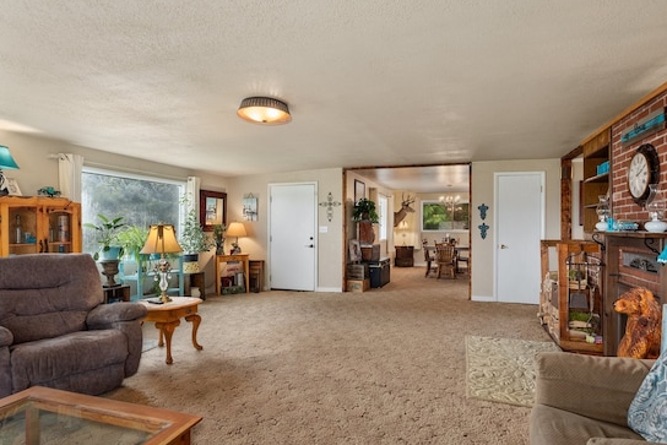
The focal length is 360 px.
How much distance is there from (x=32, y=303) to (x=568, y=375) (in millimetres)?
3421

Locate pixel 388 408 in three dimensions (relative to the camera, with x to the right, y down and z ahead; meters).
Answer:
(0.36, 1.21, 2.24)

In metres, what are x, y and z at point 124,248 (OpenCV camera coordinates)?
(-2.77, 0.35, 4.94)

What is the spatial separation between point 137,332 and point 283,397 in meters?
1.26

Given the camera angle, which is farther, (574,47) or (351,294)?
(351,294)

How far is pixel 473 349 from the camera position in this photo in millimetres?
3284

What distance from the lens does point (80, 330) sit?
282cm

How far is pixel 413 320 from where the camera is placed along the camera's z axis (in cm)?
441

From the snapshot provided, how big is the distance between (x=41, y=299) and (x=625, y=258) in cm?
472

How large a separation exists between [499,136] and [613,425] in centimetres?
342

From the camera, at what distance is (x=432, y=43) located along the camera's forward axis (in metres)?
2.08

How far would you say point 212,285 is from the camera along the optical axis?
6.68 metres

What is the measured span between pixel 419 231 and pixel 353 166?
5.11 m

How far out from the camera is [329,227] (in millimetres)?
6593

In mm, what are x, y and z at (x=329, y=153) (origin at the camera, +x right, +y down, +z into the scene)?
(-44, -991, 5274)

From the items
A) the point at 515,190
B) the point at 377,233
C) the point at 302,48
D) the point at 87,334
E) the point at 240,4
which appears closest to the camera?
the point at 240,4

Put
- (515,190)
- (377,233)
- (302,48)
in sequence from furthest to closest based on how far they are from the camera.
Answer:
(377,233) > (515,190) > (302,48)

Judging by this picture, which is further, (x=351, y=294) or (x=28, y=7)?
(x=351, y=294)

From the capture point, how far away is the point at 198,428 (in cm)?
208

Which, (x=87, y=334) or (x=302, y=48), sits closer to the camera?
(x=302, y=48)

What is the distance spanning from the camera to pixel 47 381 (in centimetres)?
233

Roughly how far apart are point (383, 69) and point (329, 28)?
1.94ft

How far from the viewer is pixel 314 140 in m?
4.45
